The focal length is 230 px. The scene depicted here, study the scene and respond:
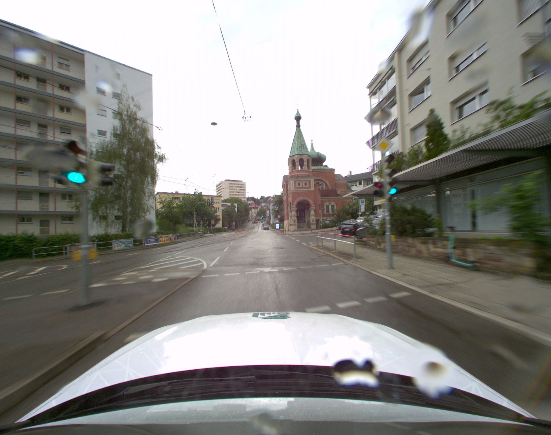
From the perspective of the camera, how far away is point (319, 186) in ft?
158

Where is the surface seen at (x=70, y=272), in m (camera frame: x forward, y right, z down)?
(8.94, -8.25, 2.20)

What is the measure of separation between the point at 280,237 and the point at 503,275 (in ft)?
70.9

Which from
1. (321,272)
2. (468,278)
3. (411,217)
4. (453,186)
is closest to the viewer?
(468,278)

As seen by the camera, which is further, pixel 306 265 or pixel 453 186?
pixel 453 186

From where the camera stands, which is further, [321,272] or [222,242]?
[222,242]

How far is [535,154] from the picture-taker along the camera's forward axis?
25.3 ft

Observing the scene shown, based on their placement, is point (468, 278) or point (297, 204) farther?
point (297, 204)

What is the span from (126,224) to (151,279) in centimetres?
2373

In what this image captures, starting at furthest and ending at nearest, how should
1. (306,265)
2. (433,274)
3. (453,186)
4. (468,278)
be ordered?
(453,186) → (306,265) → (433,274) → (468,278)

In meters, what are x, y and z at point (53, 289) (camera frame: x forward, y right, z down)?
(5.85, -5.88, 1.89)

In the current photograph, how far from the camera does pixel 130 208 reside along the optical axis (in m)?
25.4

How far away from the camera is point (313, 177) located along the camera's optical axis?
45657 mm

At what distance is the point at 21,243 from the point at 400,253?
86.4 ft

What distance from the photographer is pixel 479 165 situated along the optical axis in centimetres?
998

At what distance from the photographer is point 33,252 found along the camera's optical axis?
18009 millimetres

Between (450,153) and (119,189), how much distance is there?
92.4ft

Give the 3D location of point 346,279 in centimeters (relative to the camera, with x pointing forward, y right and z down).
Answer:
(641, 194, 171)

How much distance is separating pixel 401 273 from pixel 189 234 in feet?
129

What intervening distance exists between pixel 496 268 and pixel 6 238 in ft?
94.1

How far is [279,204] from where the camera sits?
236 feet

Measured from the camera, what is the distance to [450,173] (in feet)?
37.6

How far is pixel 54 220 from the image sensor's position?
26.1m
